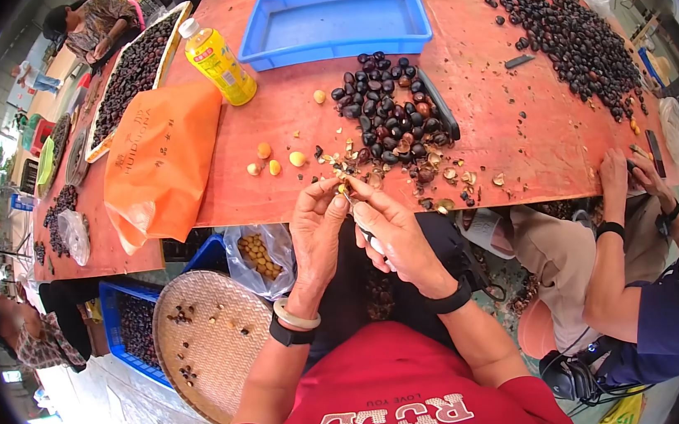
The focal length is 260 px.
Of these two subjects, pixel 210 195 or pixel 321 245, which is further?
pixel 210 195

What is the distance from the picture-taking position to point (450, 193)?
1.190 feet

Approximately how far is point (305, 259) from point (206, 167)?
0.899 ft

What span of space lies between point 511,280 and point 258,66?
0.930 metres

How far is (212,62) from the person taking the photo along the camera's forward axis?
1.017 ft

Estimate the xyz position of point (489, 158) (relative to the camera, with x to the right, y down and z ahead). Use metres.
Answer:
(0.248, -0.088, 0.362)

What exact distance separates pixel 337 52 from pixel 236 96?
20.3cm

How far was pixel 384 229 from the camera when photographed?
0.264 metres

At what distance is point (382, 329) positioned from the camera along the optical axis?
38.5 centimetres

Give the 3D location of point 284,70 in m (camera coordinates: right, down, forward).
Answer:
(-0.113, -0.281, 0.446)

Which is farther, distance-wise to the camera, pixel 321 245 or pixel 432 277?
pixel 321 245

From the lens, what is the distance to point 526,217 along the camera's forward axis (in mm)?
390

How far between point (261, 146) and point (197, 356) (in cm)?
71.5

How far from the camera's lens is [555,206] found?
63.7cm

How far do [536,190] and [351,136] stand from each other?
0.335 metres

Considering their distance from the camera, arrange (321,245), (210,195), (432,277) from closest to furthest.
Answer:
(432,277)
(321,245)
(210,195)

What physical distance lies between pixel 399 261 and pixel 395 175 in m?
0.160

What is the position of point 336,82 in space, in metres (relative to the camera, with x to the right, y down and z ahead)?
(-0.007, -0.232, 0.418)

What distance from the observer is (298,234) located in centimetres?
30.0

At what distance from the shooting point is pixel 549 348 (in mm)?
480

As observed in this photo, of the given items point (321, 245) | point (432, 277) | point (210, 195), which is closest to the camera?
point (432, 277)

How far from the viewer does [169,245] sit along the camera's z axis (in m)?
0.634

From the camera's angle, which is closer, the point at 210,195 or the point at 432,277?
the point at 432,277
